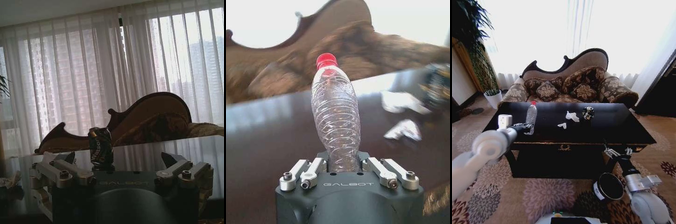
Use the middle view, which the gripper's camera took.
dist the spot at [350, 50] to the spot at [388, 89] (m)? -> 1.06 metres
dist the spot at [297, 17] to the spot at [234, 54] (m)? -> 0.61 metres
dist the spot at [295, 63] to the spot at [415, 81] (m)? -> 1.09 metres
